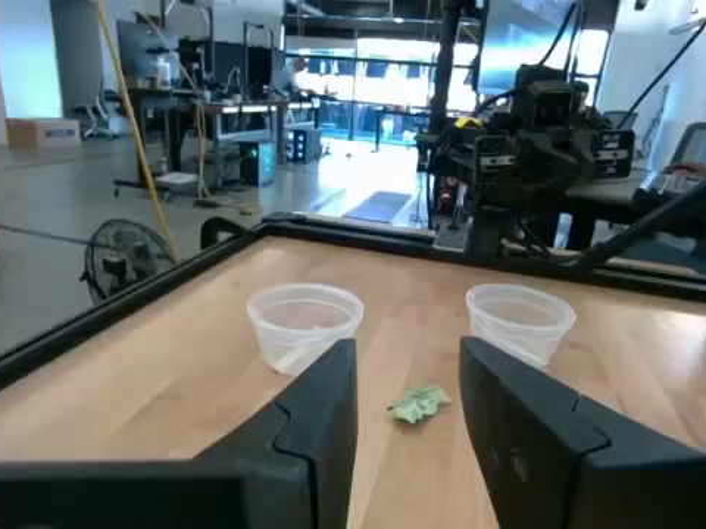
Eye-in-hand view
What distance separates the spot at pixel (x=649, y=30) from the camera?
about 4.26 metres
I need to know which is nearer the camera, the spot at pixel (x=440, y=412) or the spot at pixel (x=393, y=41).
the spot at pixel (x=440, y=412)
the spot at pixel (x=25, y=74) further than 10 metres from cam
no
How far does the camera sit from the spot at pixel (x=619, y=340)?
about 0.54 metres
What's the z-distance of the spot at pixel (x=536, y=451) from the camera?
about 0.07 metres
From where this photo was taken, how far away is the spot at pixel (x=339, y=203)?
about 4.00 metres
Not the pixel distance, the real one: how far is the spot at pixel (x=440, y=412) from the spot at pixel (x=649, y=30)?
about 5.20 metres
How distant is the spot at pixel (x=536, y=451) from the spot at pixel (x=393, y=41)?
about 5.17 metres
